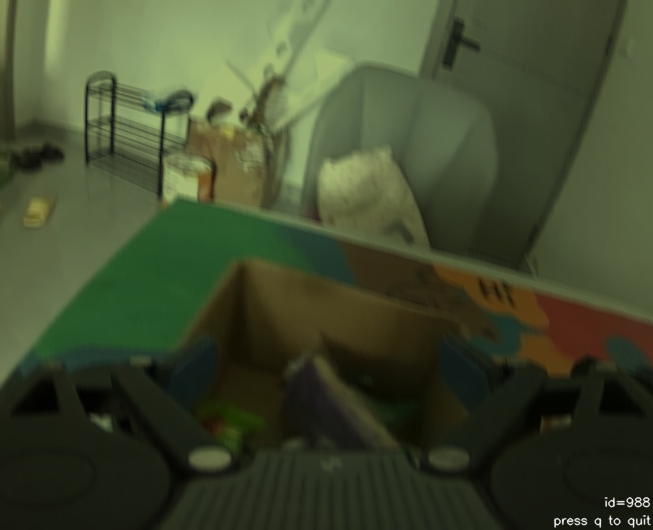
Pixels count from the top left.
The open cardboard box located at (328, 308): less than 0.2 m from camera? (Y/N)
N
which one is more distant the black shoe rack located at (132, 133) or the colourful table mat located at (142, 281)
The black shoe rack
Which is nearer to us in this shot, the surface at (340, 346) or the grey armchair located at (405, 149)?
The surface at (340, 346)
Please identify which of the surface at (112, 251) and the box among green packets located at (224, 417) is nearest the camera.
The box among green packets located at (224, 417)
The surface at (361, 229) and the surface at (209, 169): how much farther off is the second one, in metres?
Around 0.8 m
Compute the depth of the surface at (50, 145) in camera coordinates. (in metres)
Around 2.0 m
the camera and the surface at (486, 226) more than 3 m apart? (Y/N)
N
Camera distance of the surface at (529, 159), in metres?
Around 1.8 m
